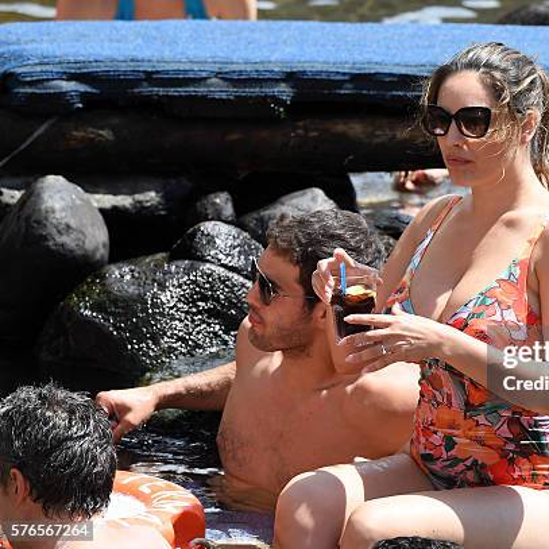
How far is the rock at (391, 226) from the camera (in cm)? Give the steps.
Edges: (363, 212), (403, 231)
Actual span ≈ 21.7 cm
Span in the image = √((403 − 363)² + (231 − 212)²) = 44 px
Focal length ≈ 3150 px
Depth = focal length × actual span ÷ span in the image = 3150 × 21.7 ÷ 44 = 1553.5 cm
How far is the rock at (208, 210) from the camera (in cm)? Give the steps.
Edges: (187, 215), (235, 215)
Actual span ≈ 22.2 cm
Span in the image = 235 − 187 = 48 px
Depth = focal length × actual span ÷ span in the image = 3150 × 22.2 ÷ 48 = 1456.9 cm
